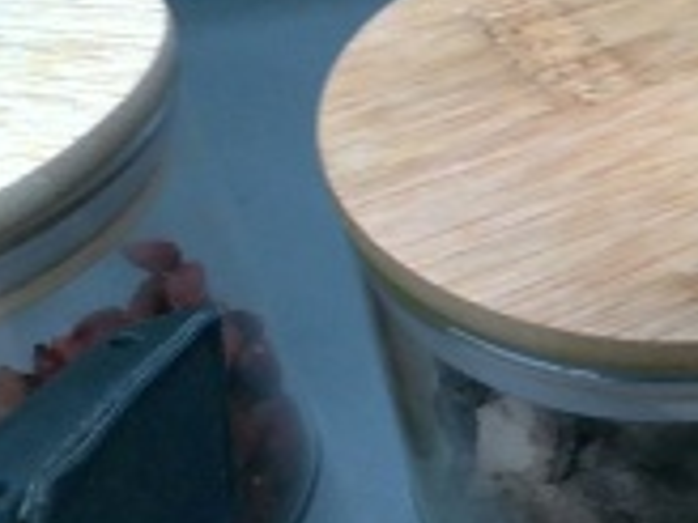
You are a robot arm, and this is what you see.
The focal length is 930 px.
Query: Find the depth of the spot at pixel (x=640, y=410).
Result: In camera coordinates, the spot at pixel (x=640, y=410) has a depth of 74 millimetres.
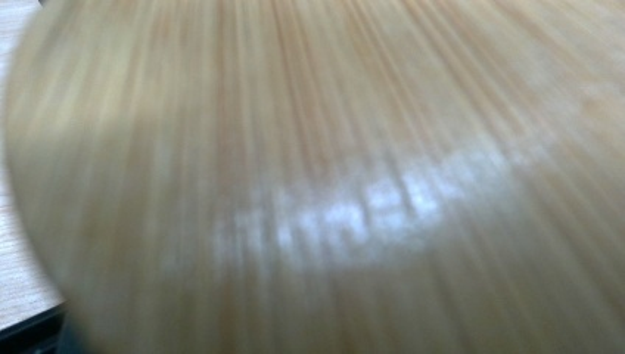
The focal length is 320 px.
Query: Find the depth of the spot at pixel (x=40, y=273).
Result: In camera coordinates, the spot at pixel (x=40, y=273) has a depth of 115 millimetres.
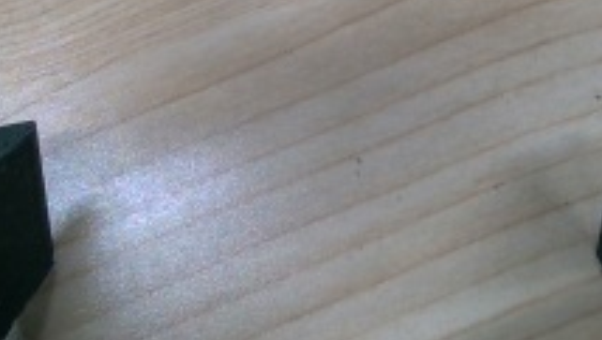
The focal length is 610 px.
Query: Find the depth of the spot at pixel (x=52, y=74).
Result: In camera coordinates, the spot at pixel (x=52, y=74) has a depth of 111 millimetres.
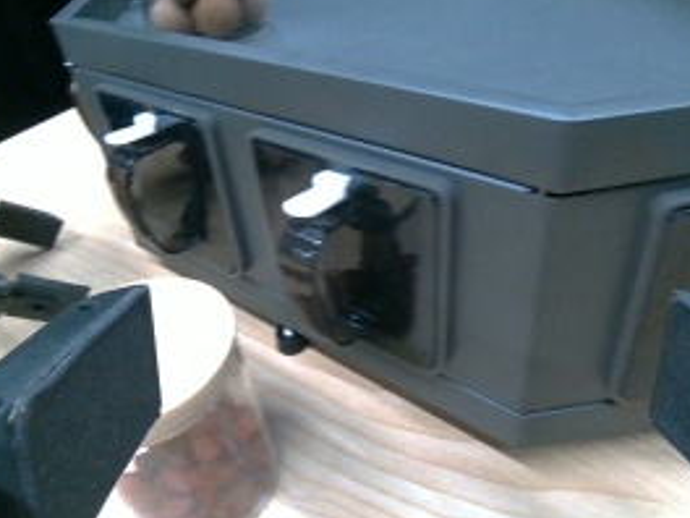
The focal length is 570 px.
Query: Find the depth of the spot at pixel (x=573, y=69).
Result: In camera coordinates, the spot at pixel (x=573, y=69) has a depth of 209 millimetres.
